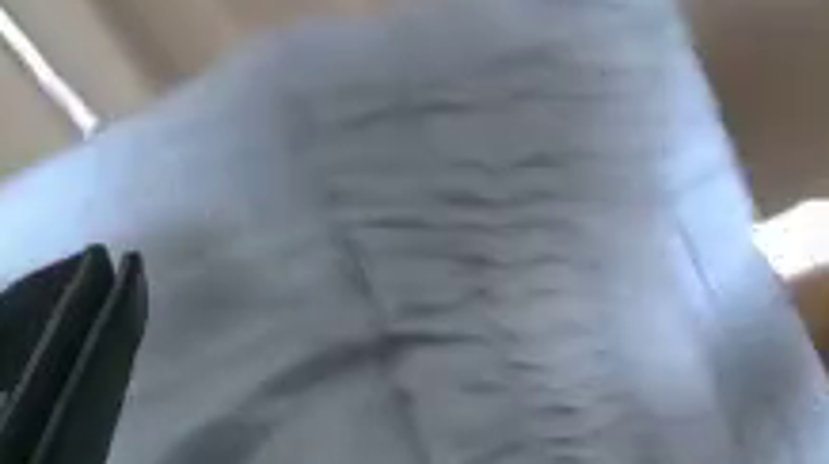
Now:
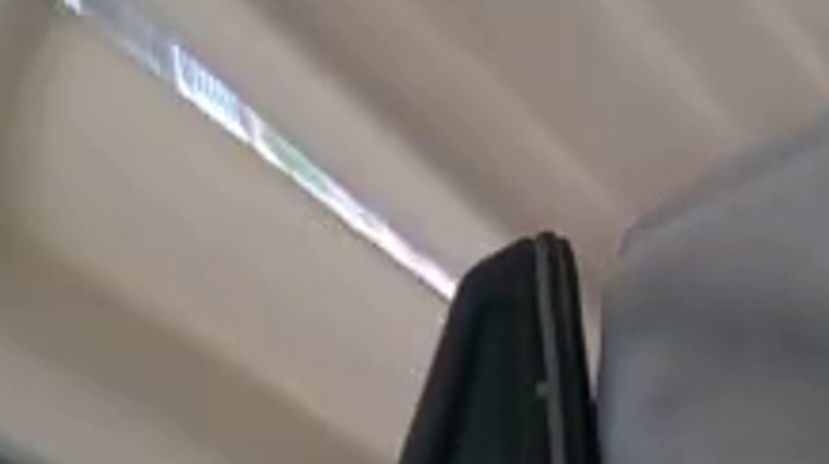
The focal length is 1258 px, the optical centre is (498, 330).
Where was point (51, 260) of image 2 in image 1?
out of view
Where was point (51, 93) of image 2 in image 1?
out of view
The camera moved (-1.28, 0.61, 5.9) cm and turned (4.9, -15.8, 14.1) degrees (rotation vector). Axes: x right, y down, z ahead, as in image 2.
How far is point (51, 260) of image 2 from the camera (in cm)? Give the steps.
Same point in image 1: out of view, so can't triangulate
Depth ≈ 68.2 cm
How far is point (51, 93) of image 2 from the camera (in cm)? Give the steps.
Same point in image 1: out of view, so can't triangulate
Depth ≈ 59.6 cm
